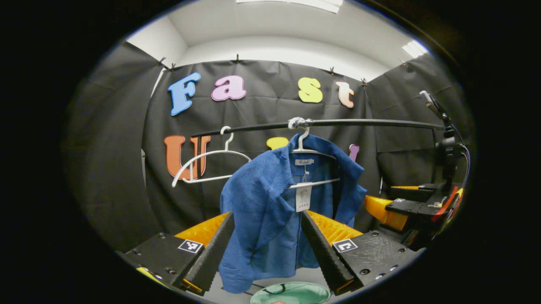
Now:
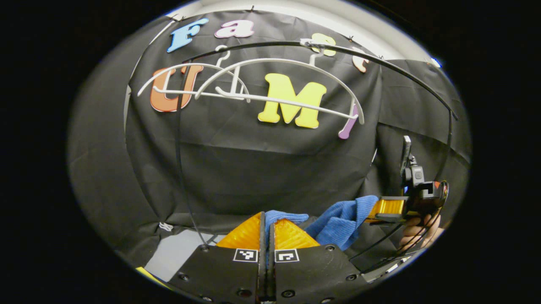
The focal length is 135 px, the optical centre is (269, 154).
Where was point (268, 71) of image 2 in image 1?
[268, 135]
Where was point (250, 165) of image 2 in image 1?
hidden
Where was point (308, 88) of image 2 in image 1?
hidden
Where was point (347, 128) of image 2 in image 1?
hidden
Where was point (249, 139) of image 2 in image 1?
hidden
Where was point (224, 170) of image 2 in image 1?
hidden
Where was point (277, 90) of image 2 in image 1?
hidden
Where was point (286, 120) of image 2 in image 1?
hidden
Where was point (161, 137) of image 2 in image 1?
[183, 201]
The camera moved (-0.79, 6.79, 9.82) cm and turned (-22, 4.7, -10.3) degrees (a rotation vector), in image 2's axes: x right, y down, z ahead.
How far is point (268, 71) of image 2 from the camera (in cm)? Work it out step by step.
Same point in image 1: (268, 135)
Lens distortion: too large to triangulate
Estimated depth: about 52.3 cm
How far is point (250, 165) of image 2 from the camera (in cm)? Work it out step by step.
Same point in image 1: hidden, so can't triangulate
Estimated depth: about 71.1 cm
